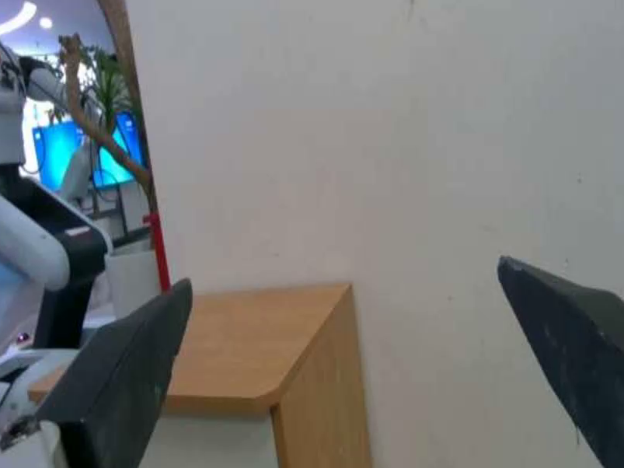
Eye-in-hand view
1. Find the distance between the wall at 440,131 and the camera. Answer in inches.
~25in
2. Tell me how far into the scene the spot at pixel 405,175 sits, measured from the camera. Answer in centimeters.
~66cm
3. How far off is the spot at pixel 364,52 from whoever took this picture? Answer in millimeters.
~651mm
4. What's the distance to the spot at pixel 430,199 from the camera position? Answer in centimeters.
~65cm
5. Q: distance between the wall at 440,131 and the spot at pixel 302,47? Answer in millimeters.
~269mm
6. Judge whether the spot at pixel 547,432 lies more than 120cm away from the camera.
No
